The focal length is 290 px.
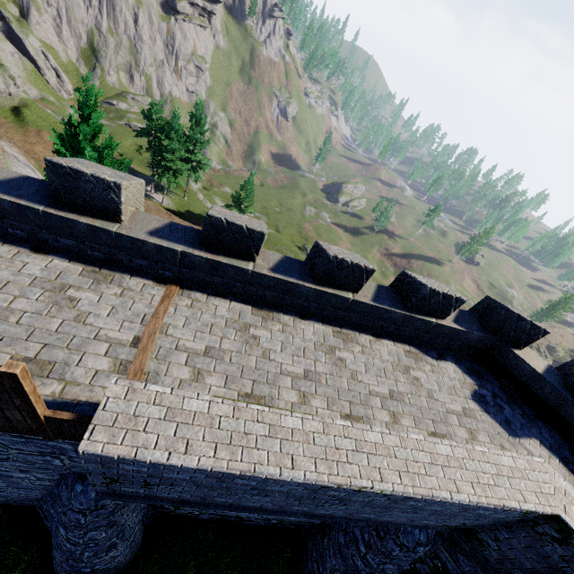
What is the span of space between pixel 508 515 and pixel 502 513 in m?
0.25

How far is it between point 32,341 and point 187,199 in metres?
47.8

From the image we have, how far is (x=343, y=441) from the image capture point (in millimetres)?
4738

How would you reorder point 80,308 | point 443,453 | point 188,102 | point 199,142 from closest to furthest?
point 443,453 → point 80,308 → point 199,142 → point 188,102

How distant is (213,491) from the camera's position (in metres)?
4.79

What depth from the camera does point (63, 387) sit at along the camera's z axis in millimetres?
4723

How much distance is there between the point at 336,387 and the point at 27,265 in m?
7.07

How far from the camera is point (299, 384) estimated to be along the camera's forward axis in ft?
20.8

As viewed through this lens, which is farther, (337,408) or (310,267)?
(310,267)

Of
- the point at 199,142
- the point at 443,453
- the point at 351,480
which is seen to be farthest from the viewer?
the point at 199,142

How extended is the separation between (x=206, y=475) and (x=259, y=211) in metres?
62.5

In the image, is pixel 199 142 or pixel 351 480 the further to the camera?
pixel 199 142

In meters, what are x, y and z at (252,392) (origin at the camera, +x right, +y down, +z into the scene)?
(-0.70, 2.14, 5.82)

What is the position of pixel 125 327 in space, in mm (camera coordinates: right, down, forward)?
(-3248, 819, 5758)

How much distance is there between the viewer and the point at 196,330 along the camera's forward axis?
6324 mm

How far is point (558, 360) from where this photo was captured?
224 ft

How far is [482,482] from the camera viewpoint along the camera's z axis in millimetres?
5164

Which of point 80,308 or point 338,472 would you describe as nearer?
point 338,472

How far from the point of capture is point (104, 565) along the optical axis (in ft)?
24.7

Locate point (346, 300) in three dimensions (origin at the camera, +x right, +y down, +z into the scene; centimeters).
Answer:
(155, 36, 745)

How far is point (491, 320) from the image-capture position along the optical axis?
8.56 metres

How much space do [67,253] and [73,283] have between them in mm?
925

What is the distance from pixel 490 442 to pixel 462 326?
3023mm
